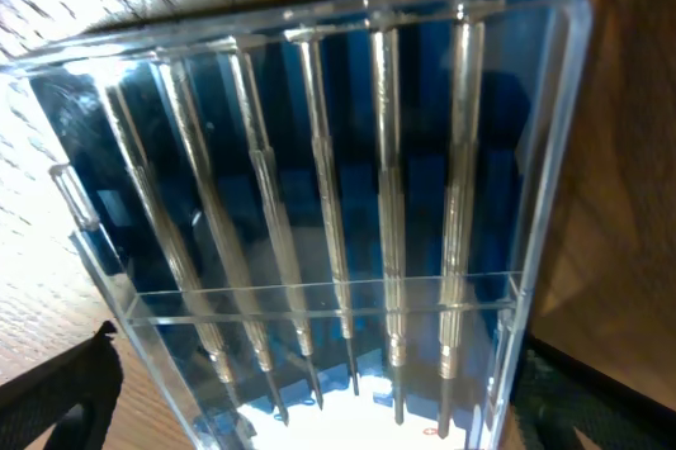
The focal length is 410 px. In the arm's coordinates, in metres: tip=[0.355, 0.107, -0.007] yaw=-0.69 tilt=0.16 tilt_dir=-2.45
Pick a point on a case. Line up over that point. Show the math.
Case: at (302, 151)
Spot straight below the gripper: (307, 370)
Offset right in the image ≈ -0.002 m
Offset up in the image ≈ 0.054 m
Image right, in the arm's axes = (cos(yaw), sin(yaw)) = (cos(-0.69), sin(-0.69)) = (0.771, -0.637)
Image up, in the arm's axes = (-sin(yaw), cos(yaw)) = (0.637, 0.771)
Move = offset right × image right + offset up × image up = -0.002 × (0.771, -0.637) + 0.054 × (0.637, 0.771) = (0.033, 0.043) m
Target = tip + move = (0.355, 0.107) + (0.033, 0.043) = (0.388, 0.150) m
Distance to move = √(0.033² + 0.043²) = 0.054 m
Lined up before moving (within 0.02 m)? 0.054 ≥ 0.02, so no
